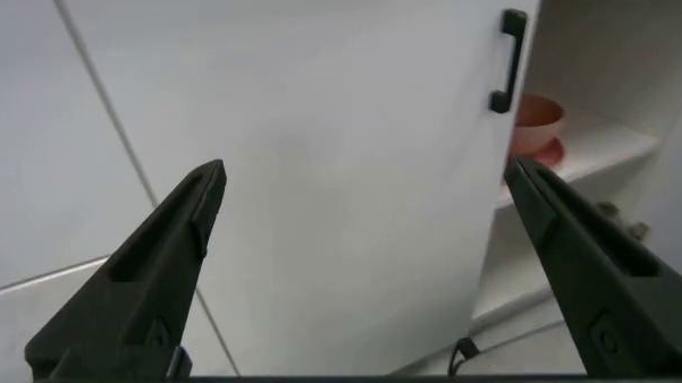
I'm trying to tell which is farther from the camera, the point at x=44, y=155 or the point at x=381, y=101. point at x=381, y=101
What distance is the point at x=561, y=68 from the camera at, in inches? Digits only. 30.1
how far away is the point at x=139, y=328 from the camera in this shot
Report lengths in inches. Digits only. 2.8
I'd like the distance from the camera to the point at x=348, y=158. Report lengths in inches. Digits only. 13.8
Tell me how far into the scene the point at x=254, y=244 sits, measured from the camera. Report lengths in inches. Digits only. 14.4
How far off is the point at x=51, y=260 from whoever took this picture, in inches? Digits only. 11.9
